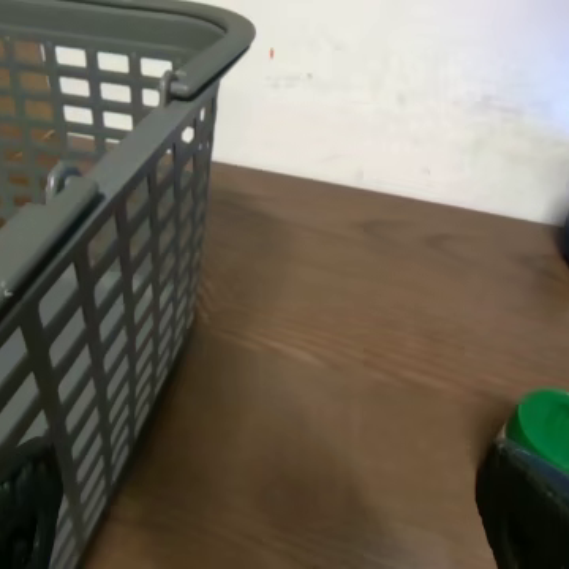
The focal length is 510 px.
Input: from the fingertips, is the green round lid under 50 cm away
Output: Yep.
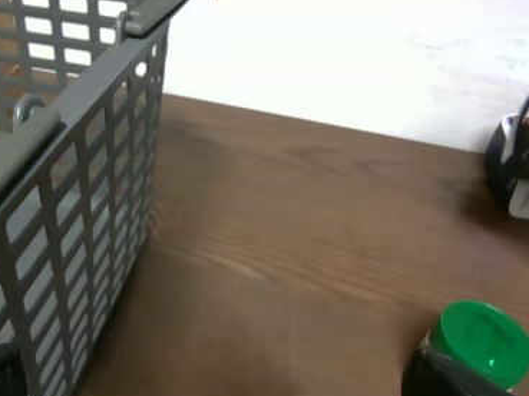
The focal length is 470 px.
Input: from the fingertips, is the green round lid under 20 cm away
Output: Nope.
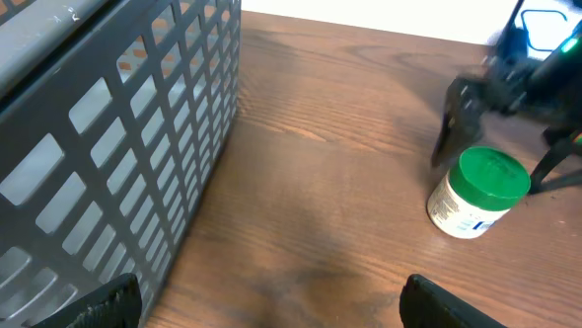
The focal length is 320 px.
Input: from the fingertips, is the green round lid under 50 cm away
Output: Yep.
